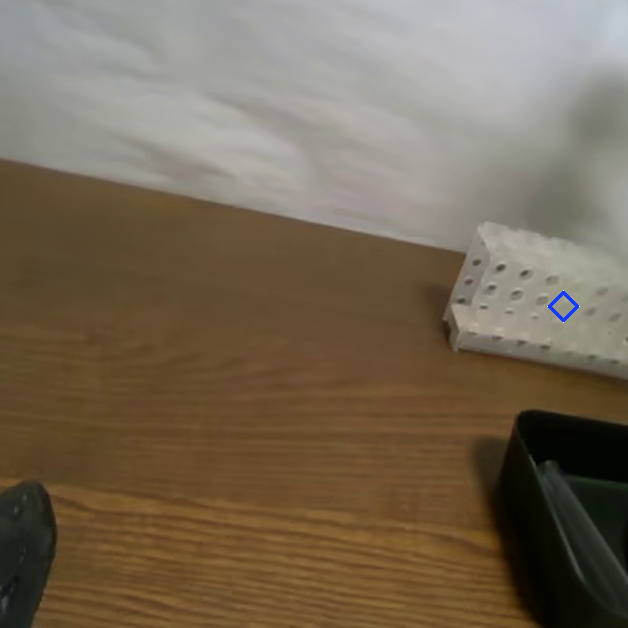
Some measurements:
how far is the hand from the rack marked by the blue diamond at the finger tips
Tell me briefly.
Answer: Approximately 432mm.
